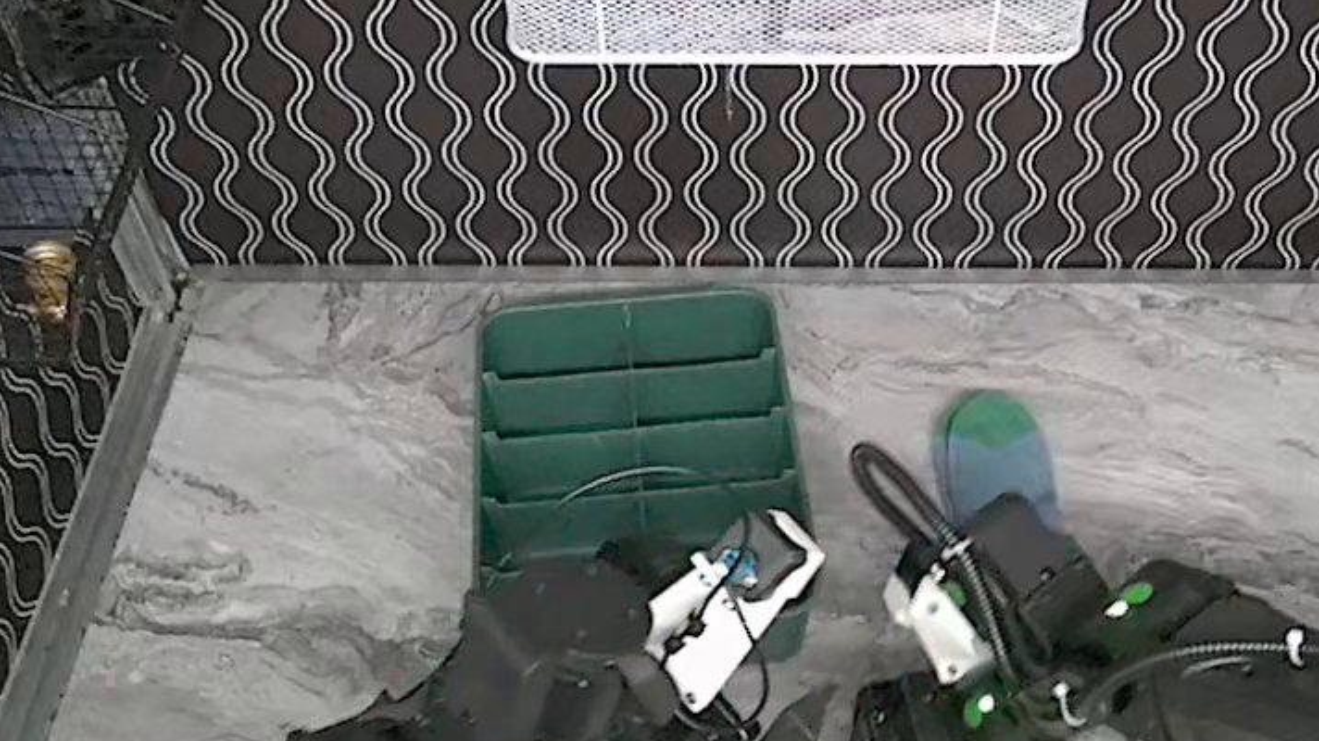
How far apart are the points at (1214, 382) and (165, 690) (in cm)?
85.6
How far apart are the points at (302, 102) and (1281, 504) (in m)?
0.85
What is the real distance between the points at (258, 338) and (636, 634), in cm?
76.5
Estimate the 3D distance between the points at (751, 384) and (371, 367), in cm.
33.3
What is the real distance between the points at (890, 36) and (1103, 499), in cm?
40.2
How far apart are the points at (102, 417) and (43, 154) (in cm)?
32.8
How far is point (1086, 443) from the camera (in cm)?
111.9
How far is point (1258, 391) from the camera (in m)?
1.15
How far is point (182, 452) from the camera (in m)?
1.11
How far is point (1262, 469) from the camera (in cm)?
110.1
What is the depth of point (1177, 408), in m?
1.14
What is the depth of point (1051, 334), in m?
1.20
